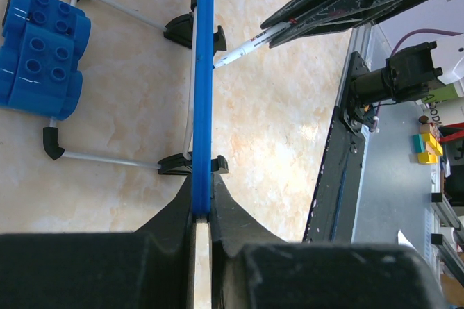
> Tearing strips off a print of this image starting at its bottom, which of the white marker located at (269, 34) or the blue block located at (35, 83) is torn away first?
the blue block
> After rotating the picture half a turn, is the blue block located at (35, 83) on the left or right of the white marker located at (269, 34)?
right
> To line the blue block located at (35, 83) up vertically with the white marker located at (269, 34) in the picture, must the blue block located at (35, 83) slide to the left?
no
